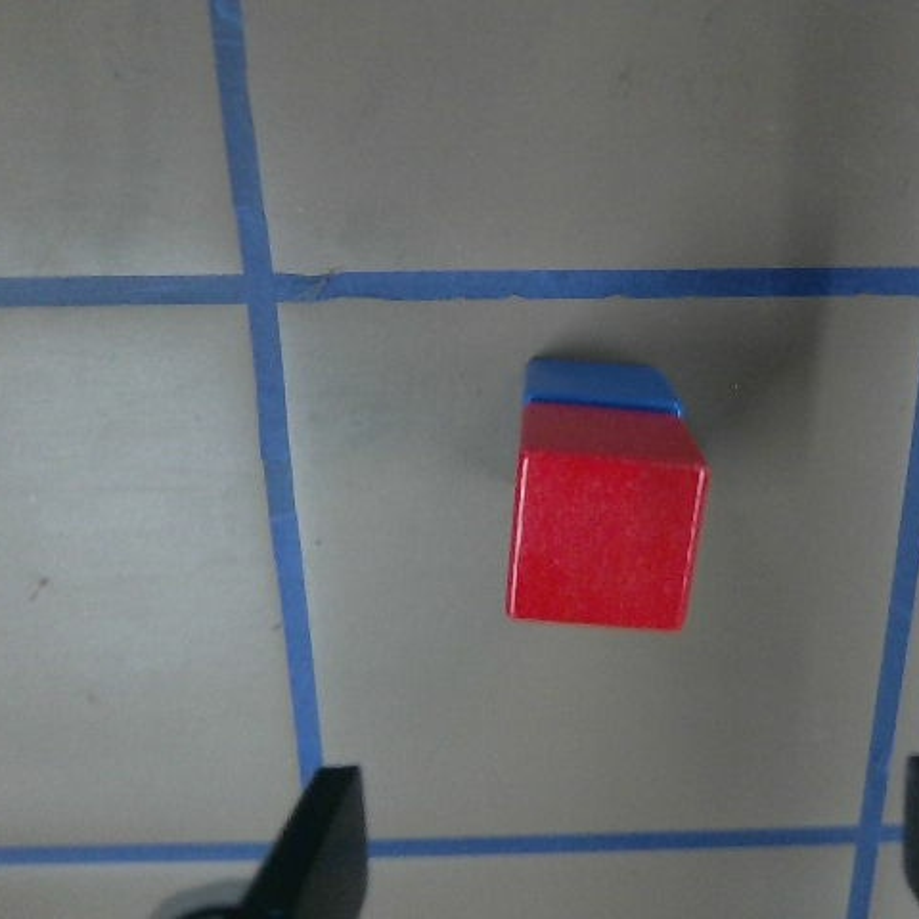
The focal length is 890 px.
Report the horizontal and vertical correction that brings the gripper in line with the blue block at pixel 632,387. Answer in inches.
right: 0.4; up: 2.8
What is the remaining forward travel for the fingers to reach the blue block at pixel 632,387, in inches?
5.2
Project the fingertip-to-red block at pixel 611,483 vector onto the approach axis: how long is it, in inches?
2.9
Is the robot's tool lined up with the red block at pixel 611,483, allowing 1 inch of error? (Y/N)
N
